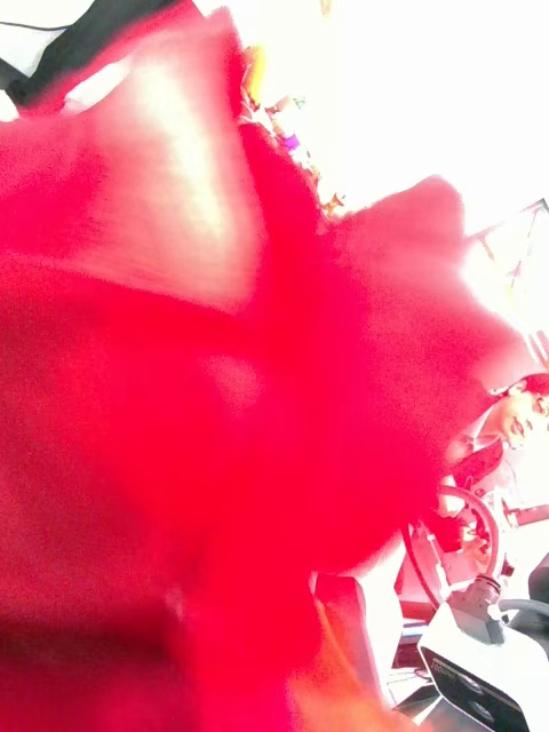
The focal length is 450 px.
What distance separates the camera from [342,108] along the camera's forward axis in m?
2.344

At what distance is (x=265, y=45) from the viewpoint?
1.940m

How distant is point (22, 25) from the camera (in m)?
1.563

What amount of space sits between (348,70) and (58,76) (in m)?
1.361

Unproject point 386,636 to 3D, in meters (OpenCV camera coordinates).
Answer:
(0.203, 0.483, 0.794)

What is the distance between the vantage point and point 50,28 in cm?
159.8

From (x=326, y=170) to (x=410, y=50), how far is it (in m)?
0.686

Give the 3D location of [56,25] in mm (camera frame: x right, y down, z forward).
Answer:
(-775, -1228, 1597)

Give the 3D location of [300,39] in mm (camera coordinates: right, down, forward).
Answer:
(127, -1469, 1991)

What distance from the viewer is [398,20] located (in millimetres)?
2039

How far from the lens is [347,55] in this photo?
6.968ft

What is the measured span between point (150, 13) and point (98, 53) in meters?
0.219

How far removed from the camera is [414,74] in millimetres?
2224

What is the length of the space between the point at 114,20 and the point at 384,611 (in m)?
1.843

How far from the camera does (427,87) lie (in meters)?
2.271

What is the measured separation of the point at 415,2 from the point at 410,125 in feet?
1.780

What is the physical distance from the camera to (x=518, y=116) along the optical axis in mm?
2002
